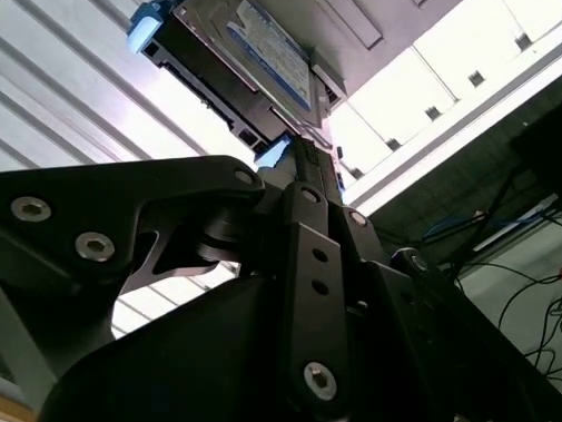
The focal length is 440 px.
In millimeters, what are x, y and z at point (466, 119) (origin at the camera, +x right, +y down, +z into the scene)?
(150, -74, 353)

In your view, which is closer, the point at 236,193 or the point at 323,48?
the point at 236,193

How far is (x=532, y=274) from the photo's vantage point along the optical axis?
134.9 cm

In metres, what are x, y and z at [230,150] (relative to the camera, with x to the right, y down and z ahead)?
(-0.043, -0.051, 0.373)

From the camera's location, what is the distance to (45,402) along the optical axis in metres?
0.06

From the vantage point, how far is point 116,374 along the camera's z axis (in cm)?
5.9

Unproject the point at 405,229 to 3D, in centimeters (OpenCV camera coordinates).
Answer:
(39.2, 5.9, 139.4)

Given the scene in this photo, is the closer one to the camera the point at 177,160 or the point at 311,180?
the point at 177,160

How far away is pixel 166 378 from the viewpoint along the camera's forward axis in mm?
62

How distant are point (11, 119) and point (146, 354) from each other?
14.63 inches

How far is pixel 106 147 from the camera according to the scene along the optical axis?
0.37m

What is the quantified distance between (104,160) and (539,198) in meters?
1.32

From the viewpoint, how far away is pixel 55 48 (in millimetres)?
325

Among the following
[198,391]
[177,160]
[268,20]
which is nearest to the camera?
[198,391]

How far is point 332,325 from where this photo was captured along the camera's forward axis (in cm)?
7.7

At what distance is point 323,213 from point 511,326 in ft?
5.26

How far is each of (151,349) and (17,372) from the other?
0.03m

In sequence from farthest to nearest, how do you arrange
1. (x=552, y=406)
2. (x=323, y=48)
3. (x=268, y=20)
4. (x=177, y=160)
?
(x=323, y=48) > (x=268, y=20) > (x=177, y=160) > (x=552, y=406)

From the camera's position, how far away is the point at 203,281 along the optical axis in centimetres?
46.1

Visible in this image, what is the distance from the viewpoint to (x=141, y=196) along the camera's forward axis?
0.09 metres

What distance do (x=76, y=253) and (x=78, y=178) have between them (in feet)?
0.07

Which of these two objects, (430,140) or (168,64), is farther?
(430,140)

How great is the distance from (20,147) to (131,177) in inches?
13.50
